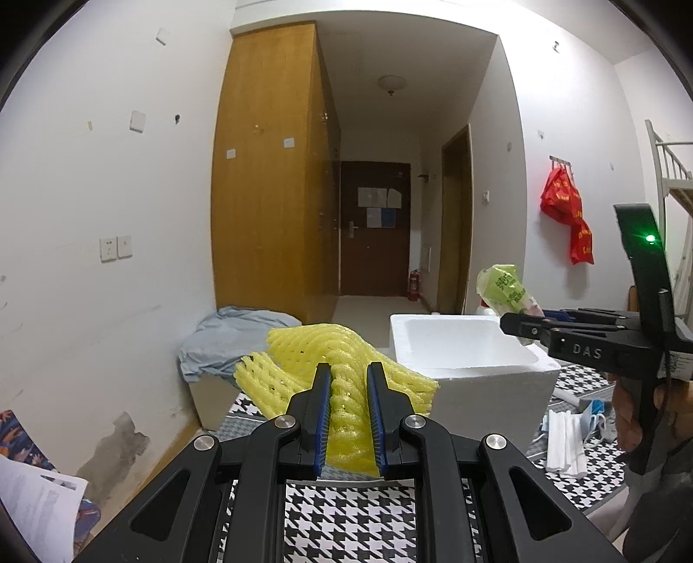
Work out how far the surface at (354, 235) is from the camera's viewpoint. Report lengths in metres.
3.916 metres

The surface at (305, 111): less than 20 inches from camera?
no

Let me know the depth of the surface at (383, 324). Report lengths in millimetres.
2965 millimetres

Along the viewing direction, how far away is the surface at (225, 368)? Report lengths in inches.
42.3 inches

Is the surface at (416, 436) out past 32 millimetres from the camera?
yes

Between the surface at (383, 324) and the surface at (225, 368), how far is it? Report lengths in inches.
83.1 inches

